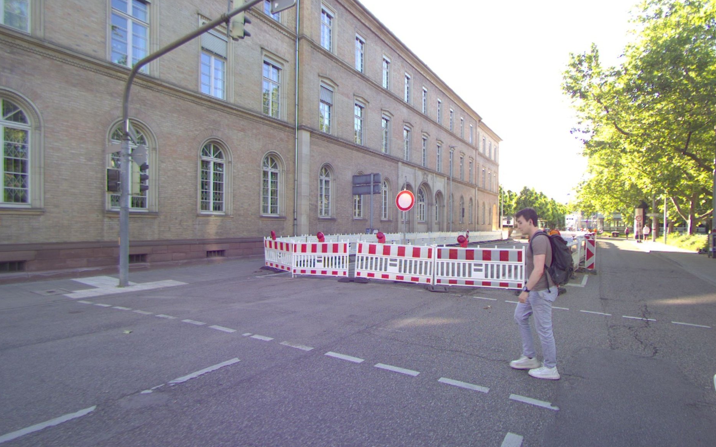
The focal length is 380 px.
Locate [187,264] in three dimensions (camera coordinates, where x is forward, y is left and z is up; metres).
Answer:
(13.43, 5.97, -1.38)

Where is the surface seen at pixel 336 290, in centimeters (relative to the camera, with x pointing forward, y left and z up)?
(840, 47, -143)

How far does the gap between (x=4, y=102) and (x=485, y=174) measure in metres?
46.9

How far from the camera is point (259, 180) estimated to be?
16361 millimetres

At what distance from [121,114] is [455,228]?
26174 mm

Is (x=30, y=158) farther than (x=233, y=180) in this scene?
No

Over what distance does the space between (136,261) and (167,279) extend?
219 cm

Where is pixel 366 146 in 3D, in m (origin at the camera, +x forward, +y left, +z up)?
(22.94, -0.54, 4.49)

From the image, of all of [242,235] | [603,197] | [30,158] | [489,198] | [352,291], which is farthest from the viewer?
[603,197]

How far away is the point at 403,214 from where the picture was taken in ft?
96.0

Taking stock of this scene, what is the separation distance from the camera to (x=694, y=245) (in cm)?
2571

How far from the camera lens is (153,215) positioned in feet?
41.2

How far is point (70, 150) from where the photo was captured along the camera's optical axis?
418 inches

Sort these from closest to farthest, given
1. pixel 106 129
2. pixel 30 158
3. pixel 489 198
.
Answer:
pixel 30 158 → pixel 106 129 → pixel 489 198

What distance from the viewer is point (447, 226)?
118 ft

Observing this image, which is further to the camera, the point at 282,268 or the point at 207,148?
the point at 207,148

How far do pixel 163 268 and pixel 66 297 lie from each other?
14.5 feet

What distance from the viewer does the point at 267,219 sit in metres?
16.9

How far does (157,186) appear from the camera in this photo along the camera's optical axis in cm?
1266

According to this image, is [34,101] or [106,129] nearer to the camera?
[34,101]

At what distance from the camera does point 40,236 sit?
10.1 metres

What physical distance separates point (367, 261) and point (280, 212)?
4.57 meters

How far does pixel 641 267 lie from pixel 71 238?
1934 centimetres
